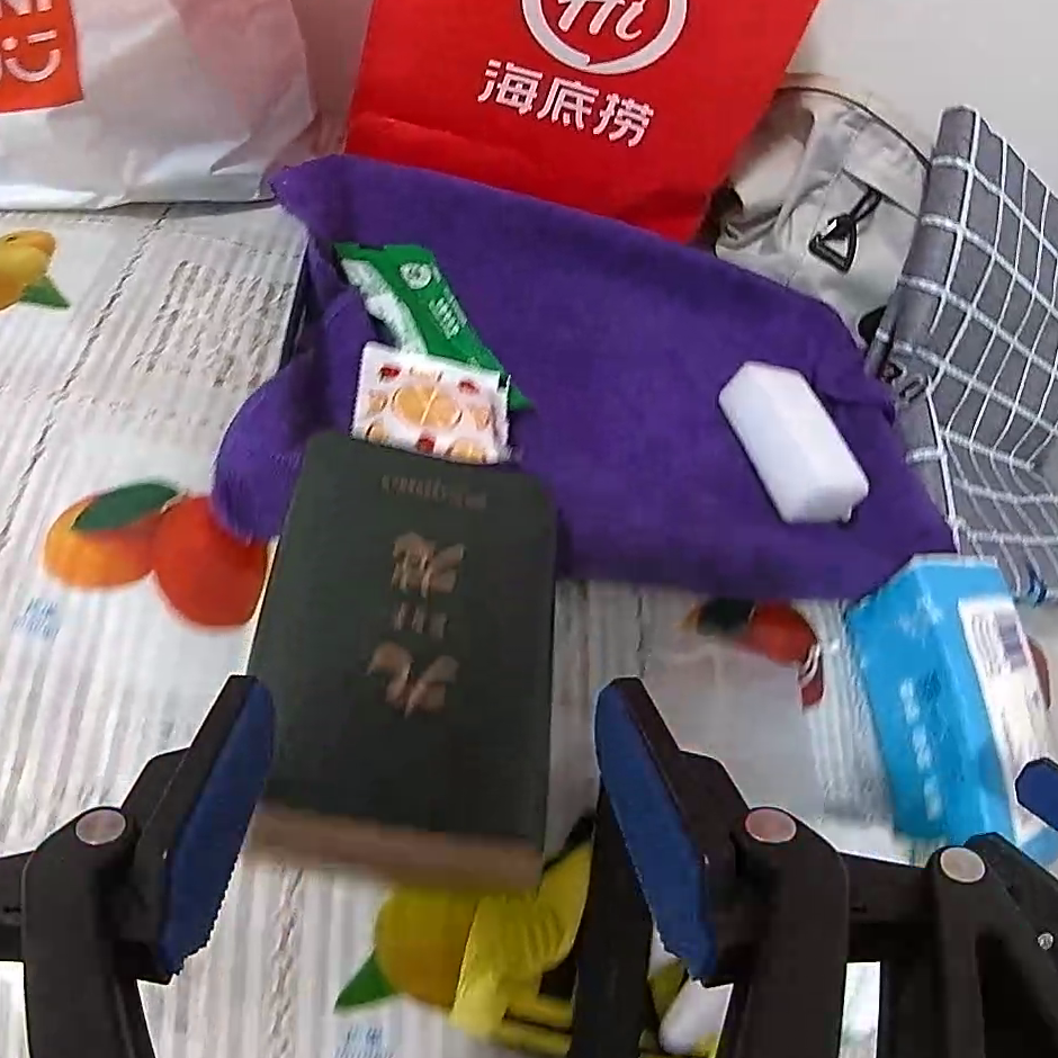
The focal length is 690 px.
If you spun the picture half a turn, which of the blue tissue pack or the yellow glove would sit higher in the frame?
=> the yellow glove
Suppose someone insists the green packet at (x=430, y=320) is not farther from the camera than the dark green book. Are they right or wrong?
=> wrong
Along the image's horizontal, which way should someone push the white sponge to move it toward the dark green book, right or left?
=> left
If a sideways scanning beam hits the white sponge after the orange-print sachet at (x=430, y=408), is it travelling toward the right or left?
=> right
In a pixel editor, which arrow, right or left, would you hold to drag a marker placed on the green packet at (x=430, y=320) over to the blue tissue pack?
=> right
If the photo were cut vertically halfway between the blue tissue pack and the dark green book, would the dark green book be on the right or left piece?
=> left
